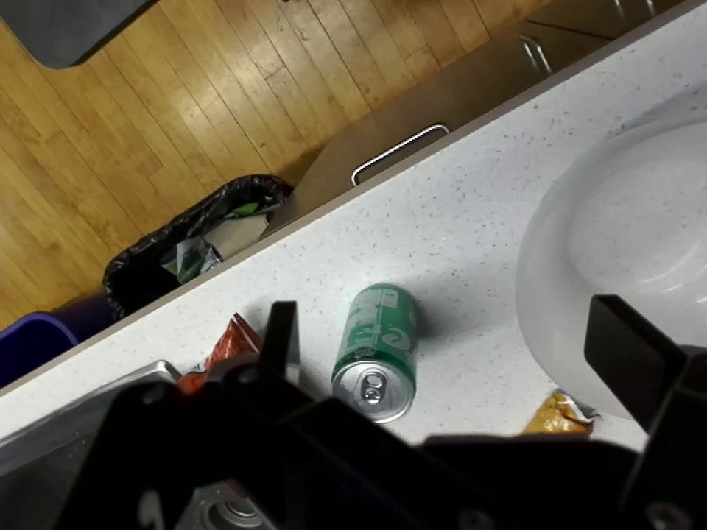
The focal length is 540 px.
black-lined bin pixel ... x=189, y=221
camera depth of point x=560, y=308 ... 0.391 m
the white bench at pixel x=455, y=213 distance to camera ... 0.395 m
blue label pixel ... blue label not found
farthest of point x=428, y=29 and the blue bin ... the blue bin
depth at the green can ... 0.377 m
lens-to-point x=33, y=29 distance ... 0.382 m
